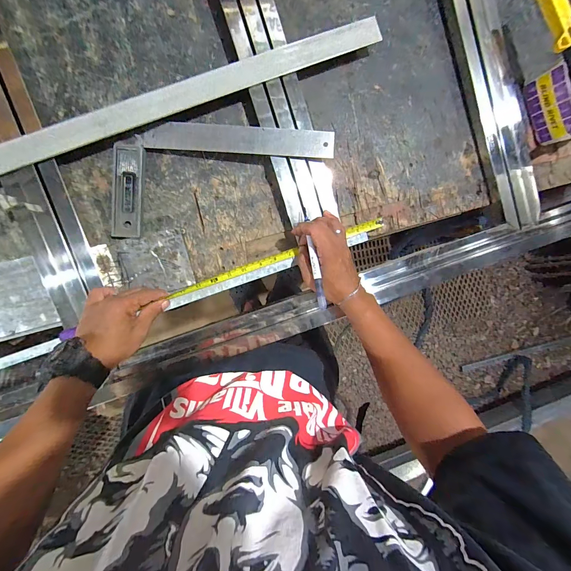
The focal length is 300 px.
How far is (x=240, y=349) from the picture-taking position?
0.536m

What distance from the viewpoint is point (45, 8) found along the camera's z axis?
44.8cm

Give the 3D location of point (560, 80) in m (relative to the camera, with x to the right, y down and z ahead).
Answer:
(0.474, -0.353, 0.471)

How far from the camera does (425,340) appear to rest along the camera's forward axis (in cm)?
144.1

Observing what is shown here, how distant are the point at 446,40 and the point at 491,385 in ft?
5.083

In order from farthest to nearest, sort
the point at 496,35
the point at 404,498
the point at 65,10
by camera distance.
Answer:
the point at 496,35
the point at 65,10
the point at 404,498

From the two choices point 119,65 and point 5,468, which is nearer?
point 5,468

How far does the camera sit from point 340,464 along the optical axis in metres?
0.277

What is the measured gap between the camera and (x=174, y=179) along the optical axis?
1.624 feet

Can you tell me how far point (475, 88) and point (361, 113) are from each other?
0.217 meters

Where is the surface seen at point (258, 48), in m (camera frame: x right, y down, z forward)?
(-0.042, -0.375, 0.449)

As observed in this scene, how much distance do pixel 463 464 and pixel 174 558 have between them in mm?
255

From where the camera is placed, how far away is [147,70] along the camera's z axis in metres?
0.472

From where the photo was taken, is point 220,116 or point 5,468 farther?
point 220,116

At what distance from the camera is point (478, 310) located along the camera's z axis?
4.730ft

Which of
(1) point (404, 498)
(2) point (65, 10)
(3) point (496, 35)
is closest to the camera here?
(1) point (404, 498)

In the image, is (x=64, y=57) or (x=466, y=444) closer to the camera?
(x=466, y=444)

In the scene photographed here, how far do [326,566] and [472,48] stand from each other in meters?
0.738

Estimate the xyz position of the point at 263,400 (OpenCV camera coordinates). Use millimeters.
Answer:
(-25, 138, 375)

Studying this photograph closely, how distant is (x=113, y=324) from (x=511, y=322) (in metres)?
1.745

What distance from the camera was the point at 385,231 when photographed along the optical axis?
0.547 metres

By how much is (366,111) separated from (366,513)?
1.855 ft

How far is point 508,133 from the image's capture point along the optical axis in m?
0.519
